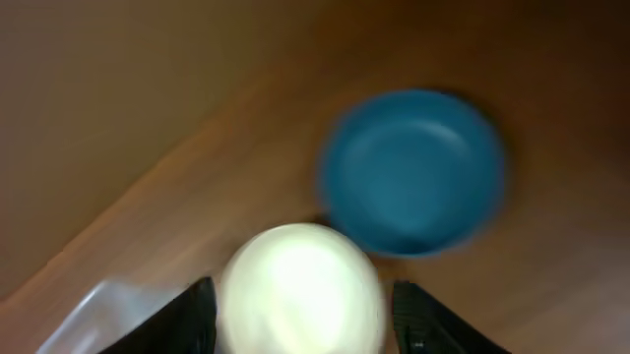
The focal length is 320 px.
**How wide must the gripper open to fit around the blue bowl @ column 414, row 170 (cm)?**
21.9 centimeters

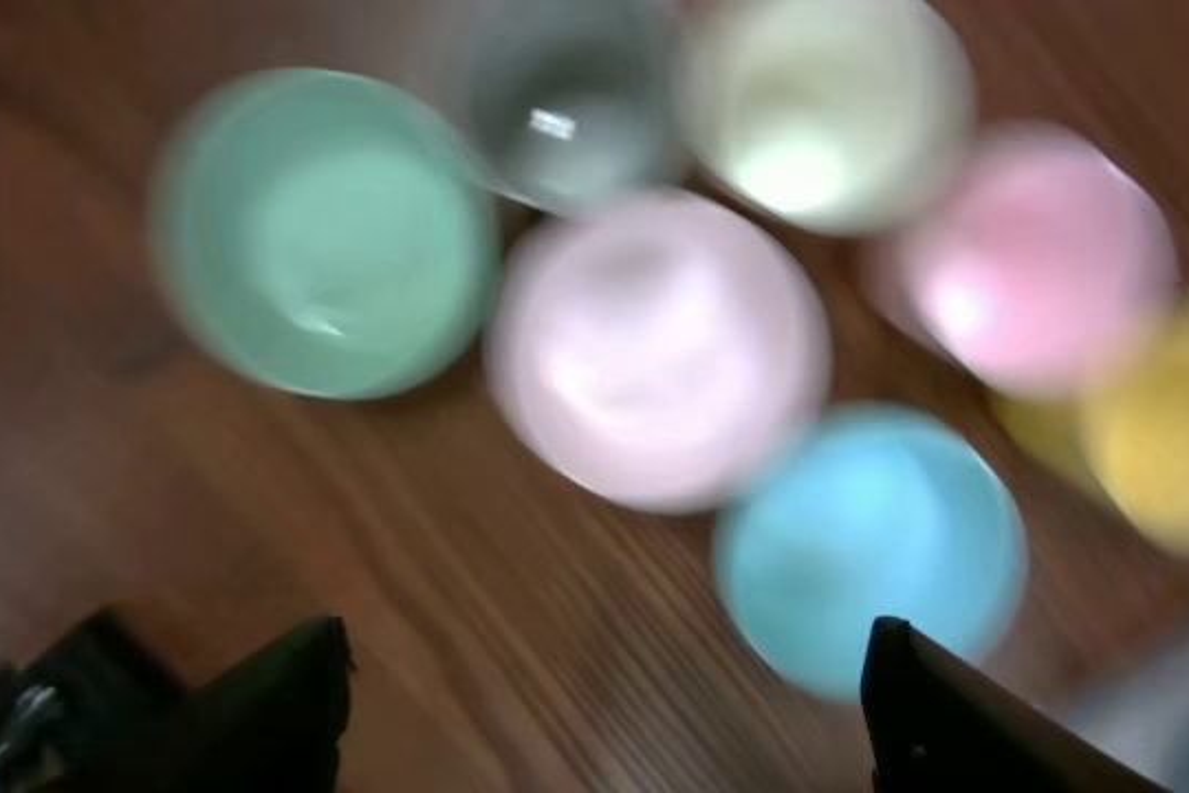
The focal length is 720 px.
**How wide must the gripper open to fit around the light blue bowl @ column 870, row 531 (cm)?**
12.0 centimeters

